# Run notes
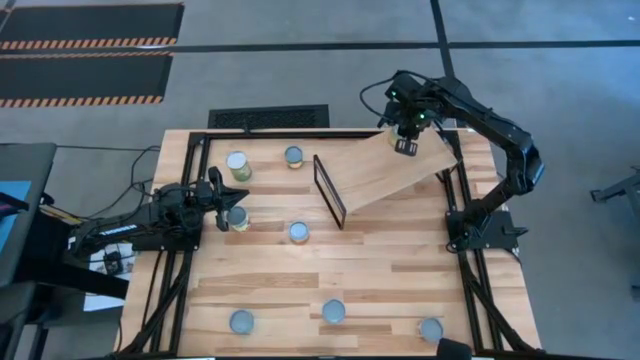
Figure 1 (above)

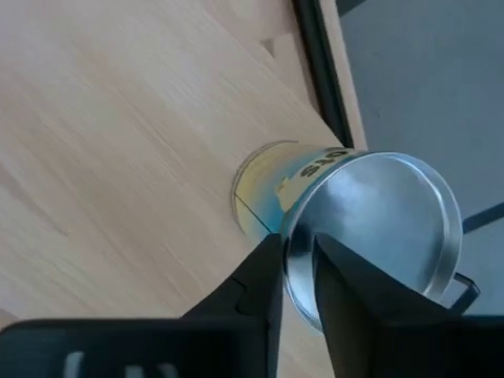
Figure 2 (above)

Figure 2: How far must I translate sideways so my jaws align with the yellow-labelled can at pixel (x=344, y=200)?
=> Right by 0.016 meters.
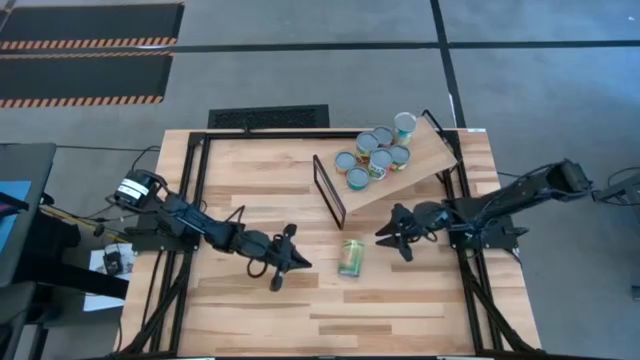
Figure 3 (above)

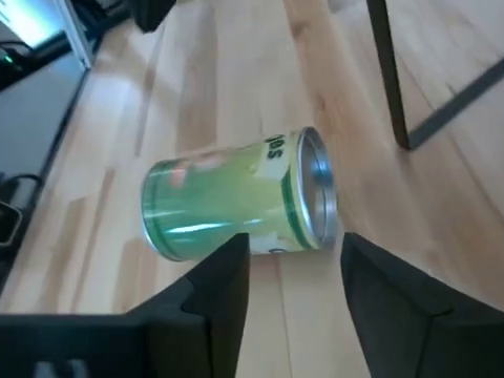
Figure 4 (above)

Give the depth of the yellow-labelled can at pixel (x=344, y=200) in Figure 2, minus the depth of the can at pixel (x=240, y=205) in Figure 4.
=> -0.061 meters.
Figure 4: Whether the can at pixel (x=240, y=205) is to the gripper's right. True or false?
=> False.
